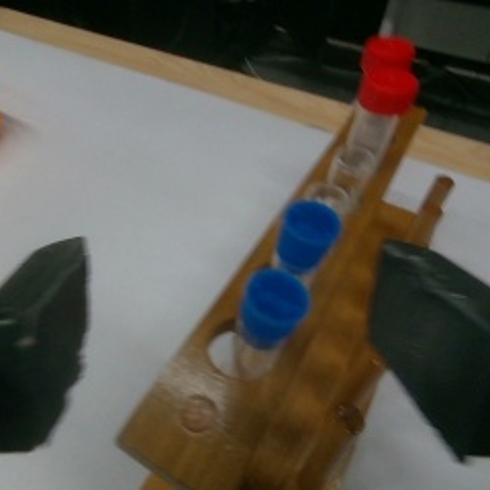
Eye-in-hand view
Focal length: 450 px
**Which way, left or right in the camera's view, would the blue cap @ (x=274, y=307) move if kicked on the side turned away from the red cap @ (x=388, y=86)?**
right

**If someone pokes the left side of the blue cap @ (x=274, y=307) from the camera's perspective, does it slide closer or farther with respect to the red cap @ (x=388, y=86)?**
closer

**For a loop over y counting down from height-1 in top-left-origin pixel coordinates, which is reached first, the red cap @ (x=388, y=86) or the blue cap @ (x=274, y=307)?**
the blue cap

